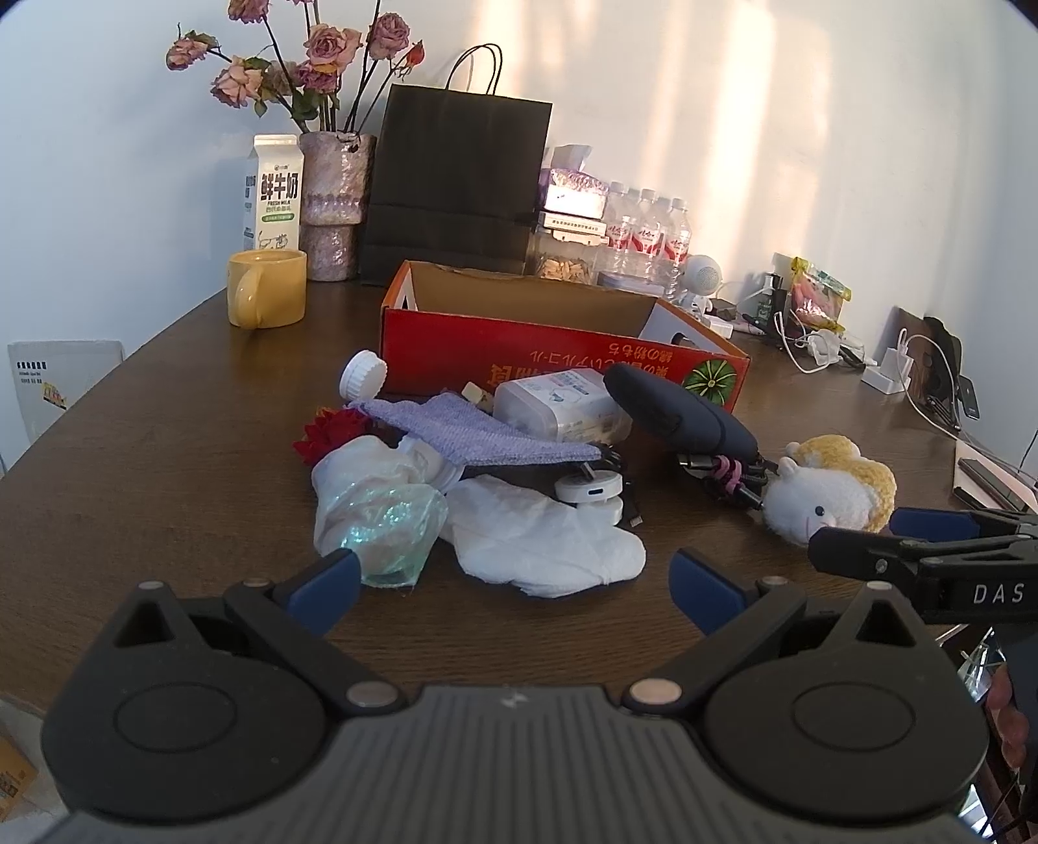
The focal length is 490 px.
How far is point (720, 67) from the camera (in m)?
0.69
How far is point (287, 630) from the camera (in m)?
0.07
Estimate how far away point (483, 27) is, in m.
0.62
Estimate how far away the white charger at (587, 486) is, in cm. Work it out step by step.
Actual size ~ 3.8 cm
Endpoints: (565, 476), (622, 502)
Size in pixels = sqrt((622 - 565)**2 + (502 - 476)**2) = 63 px
Depth = focal length * actual size / size in pixels = 490 * 3.8 / 63 = 29.6 cm
